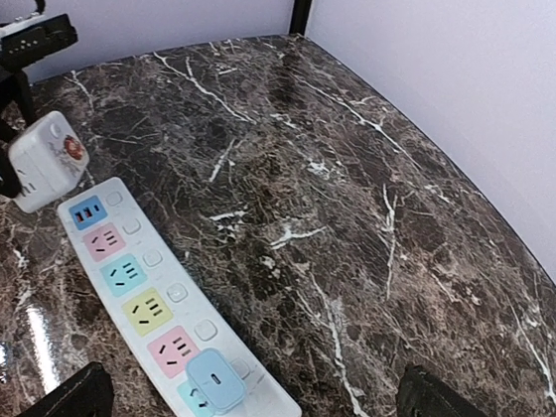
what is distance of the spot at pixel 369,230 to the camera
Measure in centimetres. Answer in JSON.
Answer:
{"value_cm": 39.3}
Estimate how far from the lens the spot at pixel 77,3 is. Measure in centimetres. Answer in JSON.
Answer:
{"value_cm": 46.7}
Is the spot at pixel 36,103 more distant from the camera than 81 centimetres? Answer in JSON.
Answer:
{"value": false}
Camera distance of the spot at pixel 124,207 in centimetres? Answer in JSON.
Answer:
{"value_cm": 31.8}
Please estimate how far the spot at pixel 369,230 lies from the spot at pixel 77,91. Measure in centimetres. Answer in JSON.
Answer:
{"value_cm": 49.8}
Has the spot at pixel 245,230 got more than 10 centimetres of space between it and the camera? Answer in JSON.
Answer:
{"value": true}
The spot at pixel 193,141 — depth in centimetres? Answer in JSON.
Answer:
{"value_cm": 43.8}
